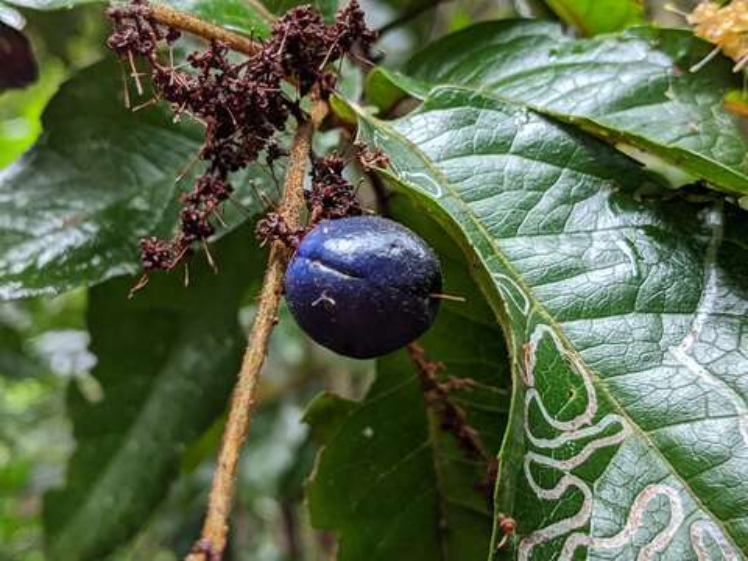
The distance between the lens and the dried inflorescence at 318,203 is 13.0 cm.
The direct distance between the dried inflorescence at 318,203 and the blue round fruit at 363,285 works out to 1.3 cm.
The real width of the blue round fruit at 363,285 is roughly 1.4 cm.
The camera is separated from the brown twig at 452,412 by 15.8 cm.
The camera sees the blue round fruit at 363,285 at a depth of 12.0 cm.
